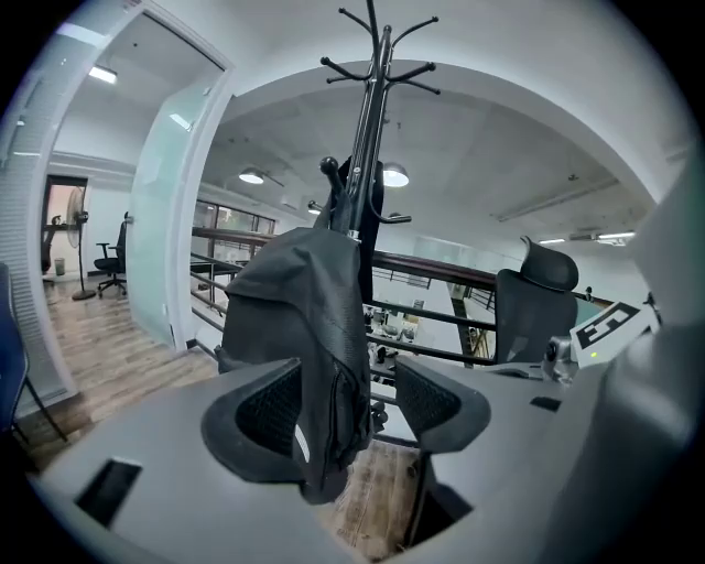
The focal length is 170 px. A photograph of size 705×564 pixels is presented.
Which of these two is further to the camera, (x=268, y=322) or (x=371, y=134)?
(x=371, y=134)

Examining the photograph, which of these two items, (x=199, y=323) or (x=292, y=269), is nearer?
(x=292, y=269)

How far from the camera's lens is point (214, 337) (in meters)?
1.10

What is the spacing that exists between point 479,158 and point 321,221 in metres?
4.28

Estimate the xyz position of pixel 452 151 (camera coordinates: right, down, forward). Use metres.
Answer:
(2.069, -2.599, 2.579)

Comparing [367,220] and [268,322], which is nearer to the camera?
[268,322]

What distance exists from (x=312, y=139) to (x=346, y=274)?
3961mm

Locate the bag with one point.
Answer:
(303,332)

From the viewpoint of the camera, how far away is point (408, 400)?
0.09 metres

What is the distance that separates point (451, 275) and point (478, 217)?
5298 millimetres

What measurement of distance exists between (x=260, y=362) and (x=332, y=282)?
5.51 inches

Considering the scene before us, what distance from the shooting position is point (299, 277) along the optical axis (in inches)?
5.96

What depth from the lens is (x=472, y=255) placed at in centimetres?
477.7

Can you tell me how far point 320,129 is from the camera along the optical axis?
2509mm

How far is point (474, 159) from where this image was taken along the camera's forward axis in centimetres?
255.1

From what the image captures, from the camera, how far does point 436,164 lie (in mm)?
3088

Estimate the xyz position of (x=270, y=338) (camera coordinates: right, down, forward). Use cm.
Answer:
(-8.7, 6.5, 16.5)

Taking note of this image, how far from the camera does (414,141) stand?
102.20 inches
